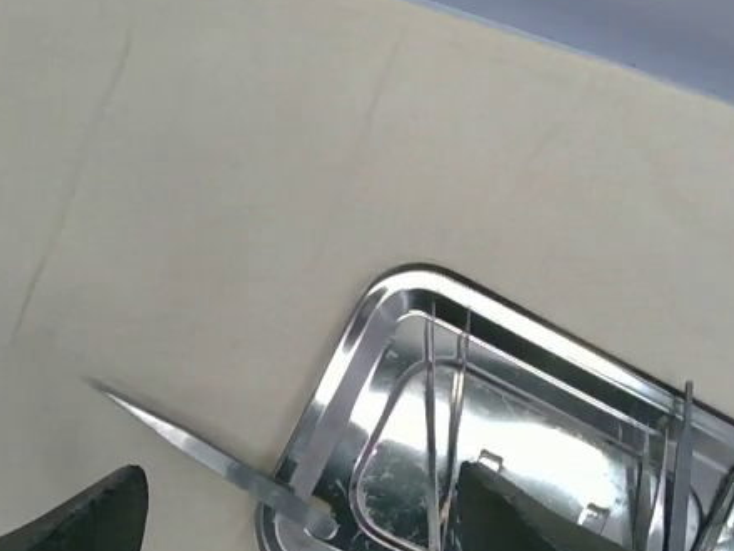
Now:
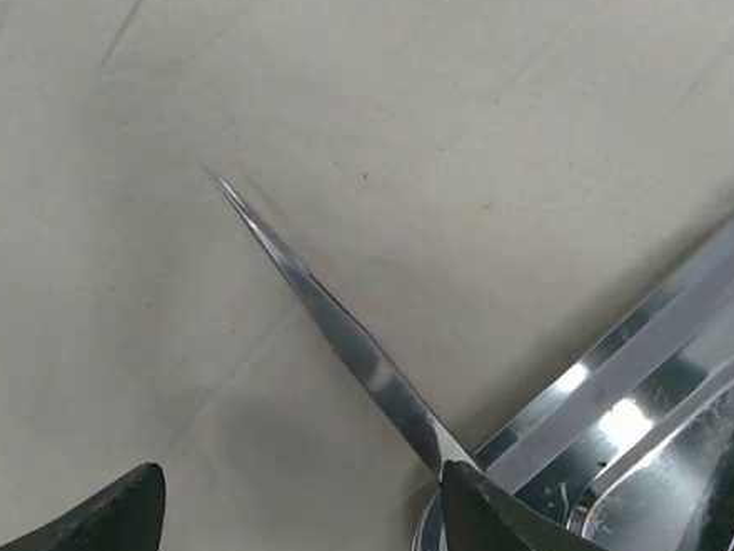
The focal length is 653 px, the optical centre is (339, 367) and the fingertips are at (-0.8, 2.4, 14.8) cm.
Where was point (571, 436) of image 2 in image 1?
[328, 451]
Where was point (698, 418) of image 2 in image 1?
[394, 415]
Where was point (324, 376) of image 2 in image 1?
[178, 465]
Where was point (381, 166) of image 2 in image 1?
[172, 345]
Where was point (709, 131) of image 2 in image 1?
[329, 271]
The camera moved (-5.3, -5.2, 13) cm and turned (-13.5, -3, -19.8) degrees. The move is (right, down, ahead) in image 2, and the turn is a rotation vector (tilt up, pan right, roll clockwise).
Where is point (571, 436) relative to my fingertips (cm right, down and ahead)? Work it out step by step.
In image 1: (328, 451)
Lens distortion: small
With the camera's turn undone = (328, 451) rotated by (13.5, 3, 19.8) degrees = (360, 297)
Shift in x = 360 - 571 = -211 px
Pixels from centre = 360 - 339 = 21 px
Depth = (focal length * move right - pixels from centre * move ahead) / shift = (653 * (-5.3) - 21 * 13) / (-211) = (-3460.9 - 273) / (-211) = -3733.9 / (-211) = 17.7 cm
Right of the camera = (x - centre x) * depth / focal length = (571 - 339) * 17.7 / 653 = 6.3 cm
Down from the camera = (y - centre y) * depth / focal length = (436 - 367) * 17.7 / 653 = 1.9 cm
Offset = (right, down, depth) - fingertips = (6.3, 1.9, 17.7) - (-0.8, 2.4, 14.8) = (7.1, -0.5, 2.9) cm
Between the fingers? no
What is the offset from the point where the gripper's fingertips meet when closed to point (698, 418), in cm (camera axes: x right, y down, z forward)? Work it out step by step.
In image 1: (394, 415)
Lens distortion: small
With the camera's turn undone = (394, 415) rotated by (13.5, 3, 19.8) degrees = (435, 285)
Shift in x = 435 - 698 = -263 px
Pixels from centre = 435 - 339 = 96 px
Depth = (focal length * move right - pixels from centre * move ahead) / shift = (653 * (-5.3) - 96 * 13) / (-263) = (-3460.9 - 1248) / (-263) = -4708.9 / (-263) = 17.9 cm
Right of the camera = (x - centre x) * depth / focal length = (698 - 339) * 17.9 / 653 = 9.8 cm
Down from the camera = (y - centre y) * depth / focal length = (418 - 367) * 17.9 / 653 = 1.4 cm
Offset = (right, down, depth) - fingertips = (9.8, 1.4, 17.9) - (-0.8, 2.4, 14.8) = (10.6, -1.0, 3.1) cm
Between the fingers? no
